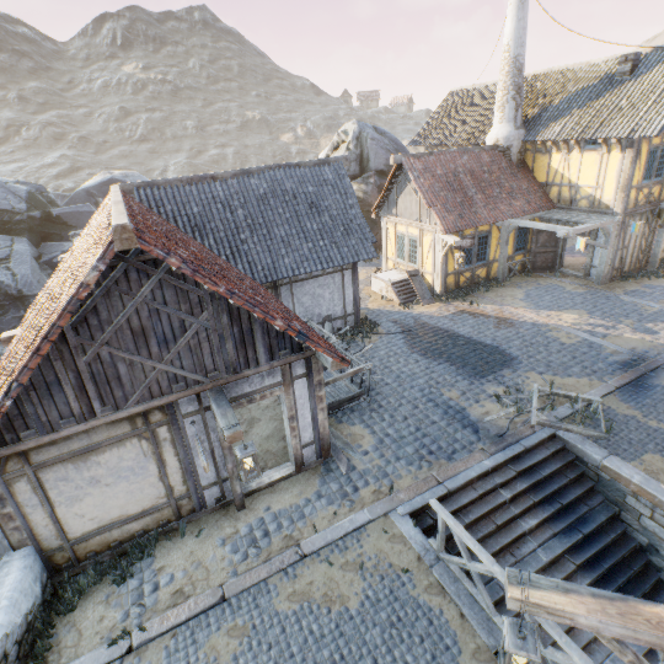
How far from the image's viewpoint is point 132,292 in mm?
5686

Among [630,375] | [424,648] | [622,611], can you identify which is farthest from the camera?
[630,375]

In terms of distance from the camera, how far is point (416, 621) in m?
6.30

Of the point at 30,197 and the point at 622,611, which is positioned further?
the point at 30,197

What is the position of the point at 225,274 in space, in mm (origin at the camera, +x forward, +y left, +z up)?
(7333, 2020, 1101)

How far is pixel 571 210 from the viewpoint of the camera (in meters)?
17.2

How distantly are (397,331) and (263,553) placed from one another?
9114 millimetres

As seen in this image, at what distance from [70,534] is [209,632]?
9.73 ft

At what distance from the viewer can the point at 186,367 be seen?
653 centimetres

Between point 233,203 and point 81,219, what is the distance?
52.3 feet

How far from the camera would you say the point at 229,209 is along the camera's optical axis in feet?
39.2

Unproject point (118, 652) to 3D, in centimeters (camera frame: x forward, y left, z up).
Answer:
(611, 320, -476)

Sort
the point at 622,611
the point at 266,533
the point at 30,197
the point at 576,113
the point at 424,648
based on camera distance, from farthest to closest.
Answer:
1. the point at 30,197
2. the point at 576,113
3. the point at 266,533
4. the point at 424,648
5. the point at 622,611

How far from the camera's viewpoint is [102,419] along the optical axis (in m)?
6.16

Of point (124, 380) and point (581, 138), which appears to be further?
point (581, 138)

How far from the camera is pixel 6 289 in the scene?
1674 centimetres

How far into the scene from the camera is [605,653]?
24.8ft

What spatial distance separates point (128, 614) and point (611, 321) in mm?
15976

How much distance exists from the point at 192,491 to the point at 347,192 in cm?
1038

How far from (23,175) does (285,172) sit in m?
48.1

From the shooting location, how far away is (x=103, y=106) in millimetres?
68599

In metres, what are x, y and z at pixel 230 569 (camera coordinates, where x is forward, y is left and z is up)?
(7.17, 1.80, -4.16)

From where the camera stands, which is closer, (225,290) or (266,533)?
(225,290)
